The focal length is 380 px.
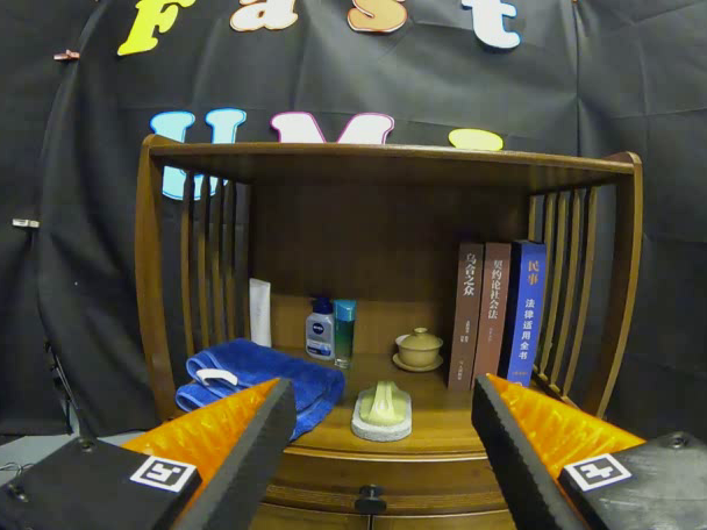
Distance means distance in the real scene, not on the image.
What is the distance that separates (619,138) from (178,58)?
1.48 meters

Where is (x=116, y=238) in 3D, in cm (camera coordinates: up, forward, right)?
(7.6, 106.7, -77.4)

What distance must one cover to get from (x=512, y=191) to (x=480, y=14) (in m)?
0.96

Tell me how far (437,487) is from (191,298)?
1.373ft

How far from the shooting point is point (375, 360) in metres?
0.68

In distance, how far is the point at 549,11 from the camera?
99.1 cm

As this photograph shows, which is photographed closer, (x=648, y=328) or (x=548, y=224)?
(x=548, y=224)

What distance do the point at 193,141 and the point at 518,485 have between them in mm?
1228

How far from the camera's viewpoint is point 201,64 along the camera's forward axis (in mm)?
1035

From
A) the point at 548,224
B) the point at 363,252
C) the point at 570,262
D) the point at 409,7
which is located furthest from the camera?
the point at 409,7

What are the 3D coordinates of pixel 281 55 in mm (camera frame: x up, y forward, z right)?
(767, 1041, -250)

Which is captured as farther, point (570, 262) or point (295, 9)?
point (295, 9)

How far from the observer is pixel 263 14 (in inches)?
40.47

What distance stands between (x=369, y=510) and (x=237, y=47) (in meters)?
1.41

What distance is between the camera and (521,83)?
1.03m

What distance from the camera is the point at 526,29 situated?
39.63 inches

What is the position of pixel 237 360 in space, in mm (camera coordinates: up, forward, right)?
(-155, 501, -162)

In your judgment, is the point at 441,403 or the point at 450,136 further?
the point at 450,136

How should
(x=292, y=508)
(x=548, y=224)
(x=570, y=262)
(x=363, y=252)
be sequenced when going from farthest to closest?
(x=363, y=252) → (x=548, y=224) → (x=570, y=262) → (x=292, y=508)

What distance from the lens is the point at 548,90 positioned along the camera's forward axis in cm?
102.2

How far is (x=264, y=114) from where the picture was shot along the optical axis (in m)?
1.06

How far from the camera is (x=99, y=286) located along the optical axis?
1083 millimetres

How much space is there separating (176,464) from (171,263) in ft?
3.41
